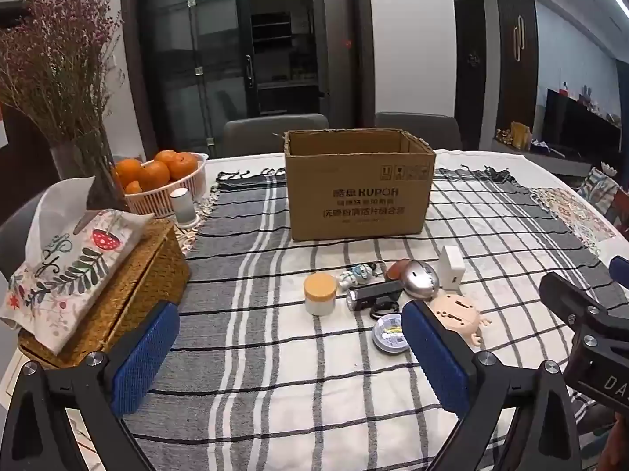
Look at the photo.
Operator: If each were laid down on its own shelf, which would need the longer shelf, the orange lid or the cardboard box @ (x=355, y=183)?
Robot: the cardboard box
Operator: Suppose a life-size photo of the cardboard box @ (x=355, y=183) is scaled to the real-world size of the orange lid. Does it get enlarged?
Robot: no
